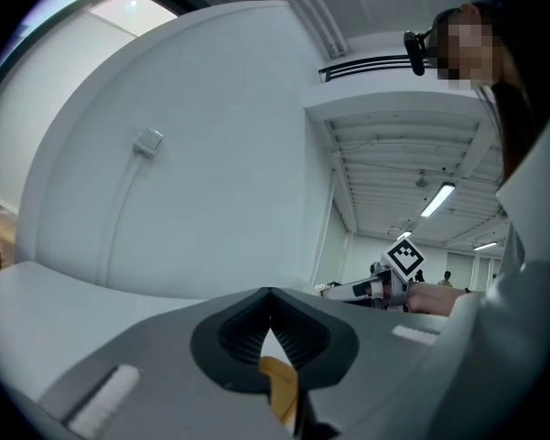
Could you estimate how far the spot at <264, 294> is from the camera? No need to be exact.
Approximately 10 cm.

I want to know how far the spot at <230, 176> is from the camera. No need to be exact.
About 65 cm.

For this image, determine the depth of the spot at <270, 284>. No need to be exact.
Roughly 102 cm from the viewpoint.

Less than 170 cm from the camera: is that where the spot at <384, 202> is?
no

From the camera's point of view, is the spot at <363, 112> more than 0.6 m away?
yes

